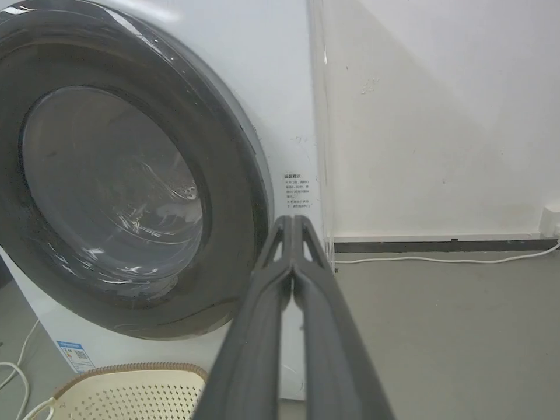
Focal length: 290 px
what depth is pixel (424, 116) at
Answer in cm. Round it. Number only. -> 79
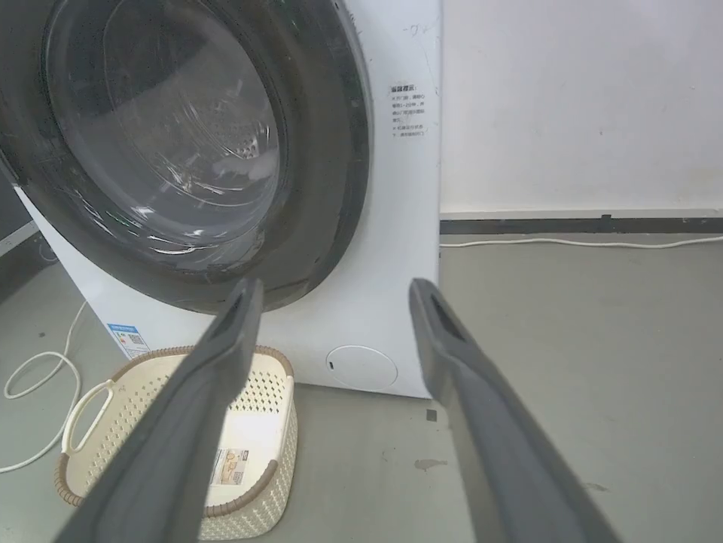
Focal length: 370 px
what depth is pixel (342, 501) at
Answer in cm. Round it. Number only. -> 53
